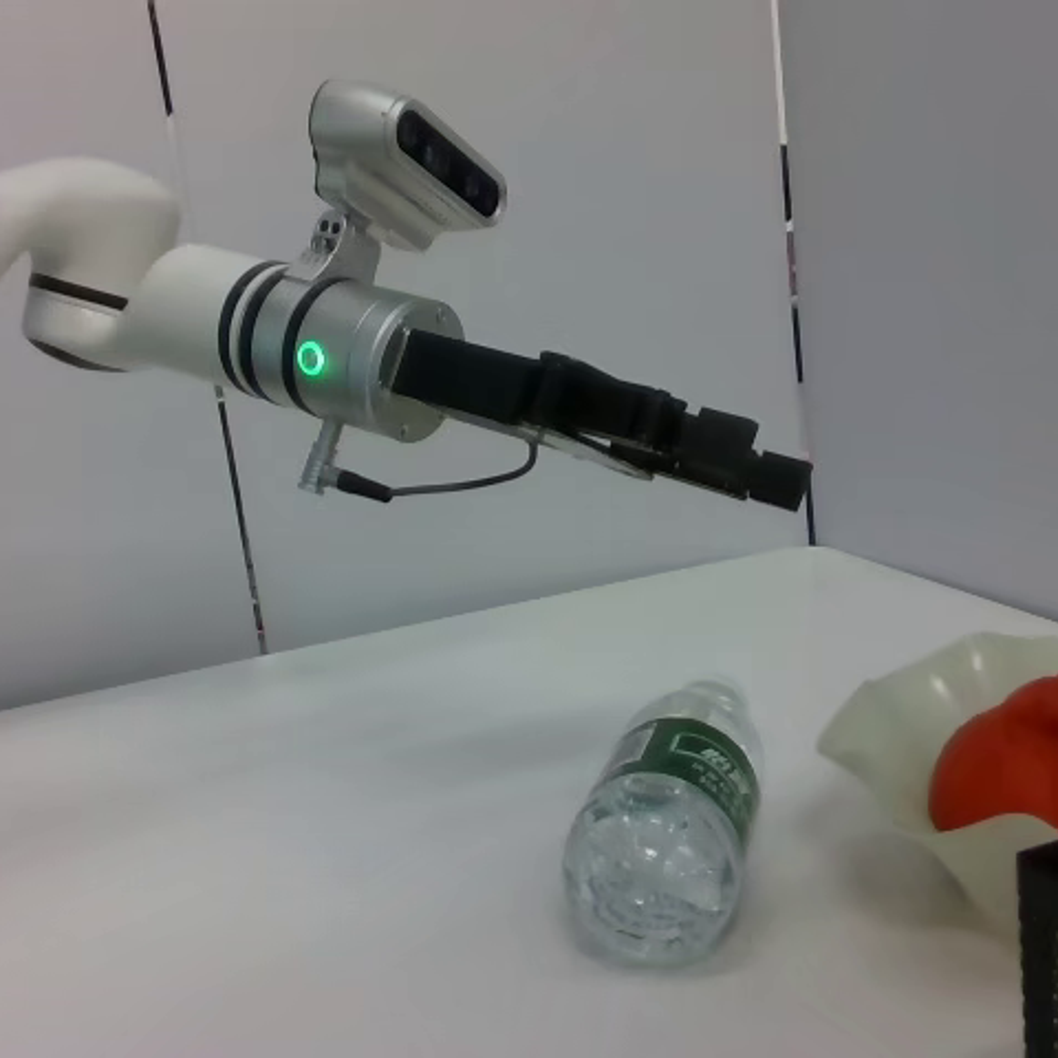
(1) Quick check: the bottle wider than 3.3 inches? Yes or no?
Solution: No.
